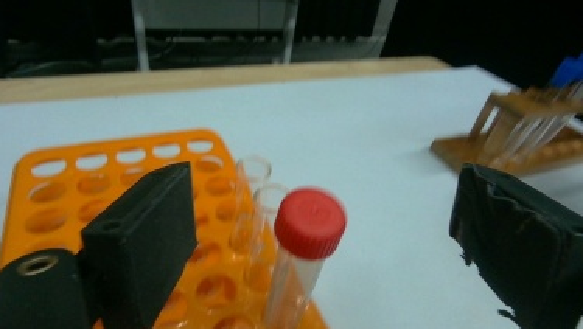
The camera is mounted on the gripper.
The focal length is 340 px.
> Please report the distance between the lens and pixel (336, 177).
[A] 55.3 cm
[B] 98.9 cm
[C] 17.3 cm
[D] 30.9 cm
D
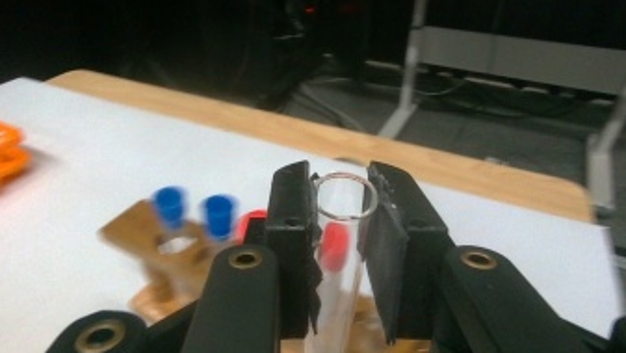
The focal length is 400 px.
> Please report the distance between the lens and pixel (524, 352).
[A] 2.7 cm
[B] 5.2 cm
B
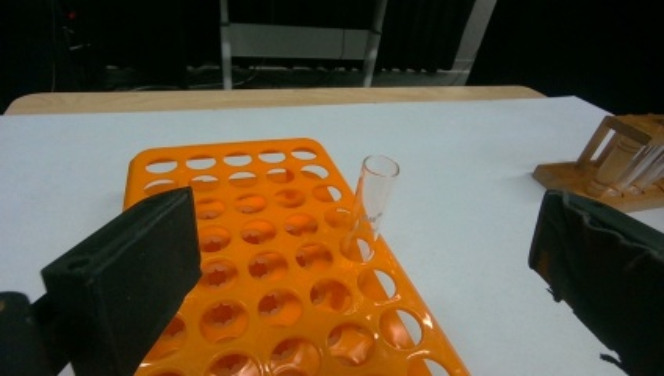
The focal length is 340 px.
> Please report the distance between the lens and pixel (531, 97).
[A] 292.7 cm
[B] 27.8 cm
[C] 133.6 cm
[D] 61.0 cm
D
